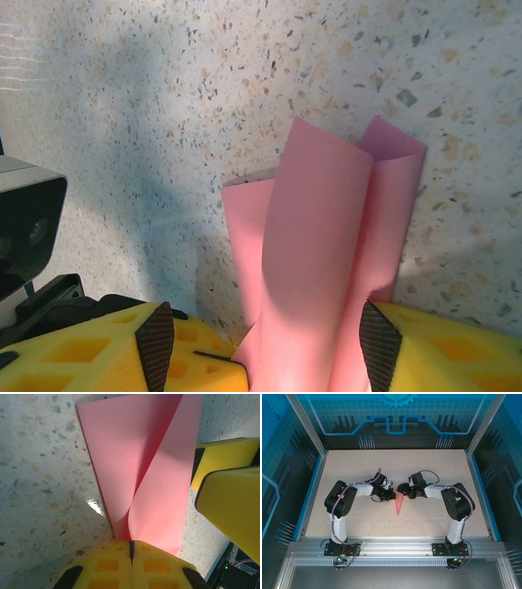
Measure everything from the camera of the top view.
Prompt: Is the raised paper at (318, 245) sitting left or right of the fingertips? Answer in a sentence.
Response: In the photo, the raised paper at (318, 245) is found to the right of the gripper.

